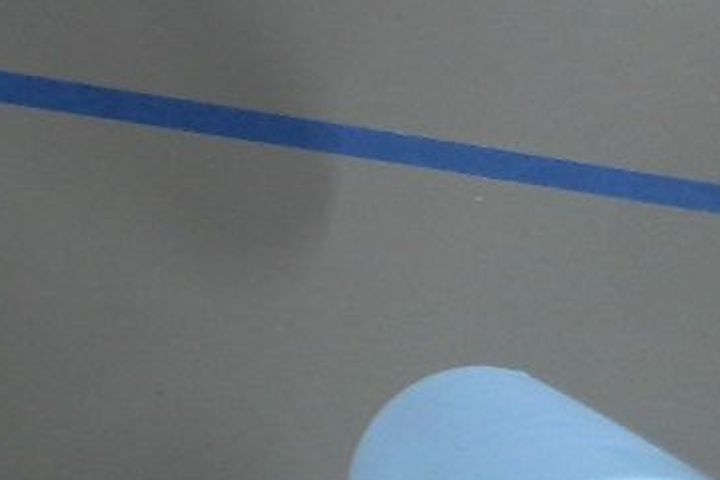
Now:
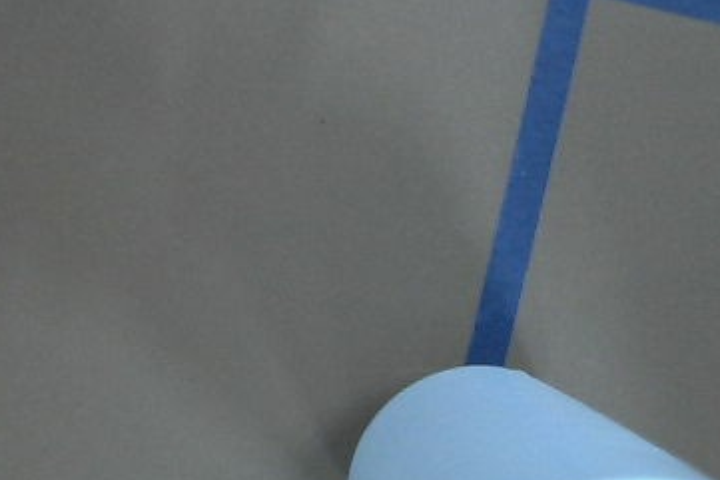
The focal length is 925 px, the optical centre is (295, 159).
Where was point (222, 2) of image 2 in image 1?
[640, 265]
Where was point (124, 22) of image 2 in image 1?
[579, 283]
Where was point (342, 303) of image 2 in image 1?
[717, 455]
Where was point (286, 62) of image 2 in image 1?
[681, 300]
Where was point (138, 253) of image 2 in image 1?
hidden
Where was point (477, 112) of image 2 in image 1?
out of view
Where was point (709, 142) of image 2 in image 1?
out of view
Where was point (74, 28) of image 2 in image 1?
[548, 289]
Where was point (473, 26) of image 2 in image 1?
out of view
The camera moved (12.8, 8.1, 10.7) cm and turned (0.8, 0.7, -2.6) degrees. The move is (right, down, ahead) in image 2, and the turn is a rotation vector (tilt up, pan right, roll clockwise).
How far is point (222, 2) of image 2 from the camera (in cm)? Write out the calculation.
Match in image 1: (640, 265)
Lens distortion: small
With the camera's turn undone = (640, 265) rotated by (-0.8, -0.7, 2.6) degrees = (622, 293)
Shift in x = 622 - 222 = 400 px
Pixels from centre = 622 - 295 = 327 px
Depth = (focal length * move right - pixels from centre * move ahead) / shift = (925 * 12.8 - 327 * 10.7) / 400 = (11840 - 3498.9) / 400 = 8341.1 / 400 = 20.9 cm
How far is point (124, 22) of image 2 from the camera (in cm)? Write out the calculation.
Match in image 1: (579, 283)
Lens distortion: small
With the camera's turn undone = (579, 283) rotated by (-0.8, -0.7, 2.6) degrees = (561, 308)
Shift in x = 561 - 124 = 437 px
Pixels from centre = 561 - 295 = 266 px
Depth = (focal length * move right - pixels from centre * move ahead) / shift = (925 * 12.8 - 266 * 10.7) / 437 = (11840 - 2846.2) / 437 = 8993.8 / 437 = 20.6 cm
